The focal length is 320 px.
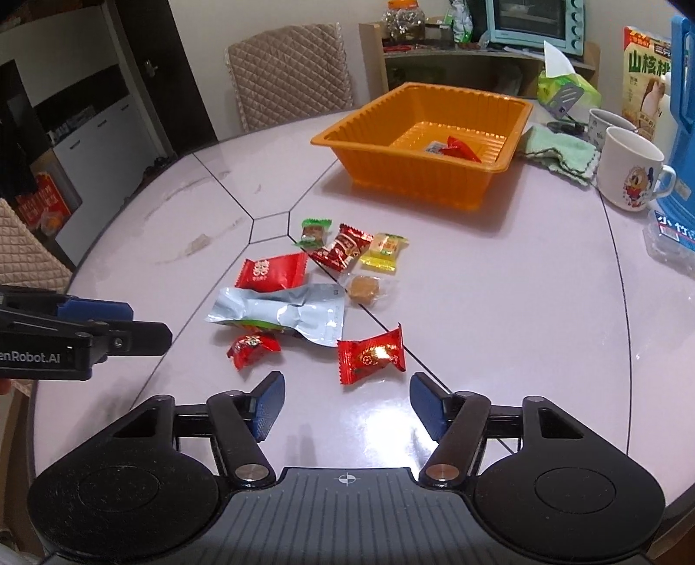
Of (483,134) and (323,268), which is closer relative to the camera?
(323,268)

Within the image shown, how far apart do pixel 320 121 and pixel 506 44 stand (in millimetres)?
874

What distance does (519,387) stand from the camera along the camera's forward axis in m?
0.194

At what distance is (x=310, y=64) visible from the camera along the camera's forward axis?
0.929 m

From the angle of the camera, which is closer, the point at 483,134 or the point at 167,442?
the point at 167,442

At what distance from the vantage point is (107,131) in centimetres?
181.8

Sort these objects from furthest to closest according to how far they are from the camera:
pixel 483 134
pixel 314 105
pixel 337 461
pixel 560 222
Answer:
1. pixel 314 105
2. pixel 483 134
3. pixel 560 222
4. pixel 337 461

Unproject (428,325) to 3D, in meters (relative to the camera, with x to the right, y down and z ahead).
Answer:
(0.061, 0.019, 0.239)

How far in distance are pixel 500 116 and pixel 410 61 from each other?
103.2cm

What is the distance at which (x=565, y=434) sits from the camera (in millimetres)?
66

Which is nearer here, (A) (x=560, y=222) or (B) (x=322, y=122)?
(A) (x=560, y=222)

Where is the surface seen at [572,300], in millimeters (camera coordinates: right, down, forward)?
(190, 0, 226)

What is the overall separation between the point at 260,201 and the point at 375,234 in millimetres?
171

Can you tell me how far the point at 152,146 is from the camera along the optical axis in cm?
245.5

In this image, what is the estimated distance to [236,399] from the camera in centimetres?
9.1

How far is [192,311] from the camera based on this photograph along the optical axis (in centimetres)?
29.2

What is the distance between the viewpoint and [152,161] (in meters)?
2.478

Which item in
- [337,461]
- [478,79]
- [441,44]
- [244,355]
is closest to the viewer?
[337,461]

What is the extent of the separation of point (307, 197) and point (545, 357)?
307mm

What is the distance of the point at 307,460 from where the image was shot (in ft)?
0.623

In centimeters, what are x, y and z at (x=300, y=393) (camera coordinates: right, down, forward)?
(-3.3, 6.5, 22.1)

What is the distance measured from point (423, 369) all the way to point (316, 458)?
94mm

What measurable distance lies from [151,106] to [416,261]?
3317 mm
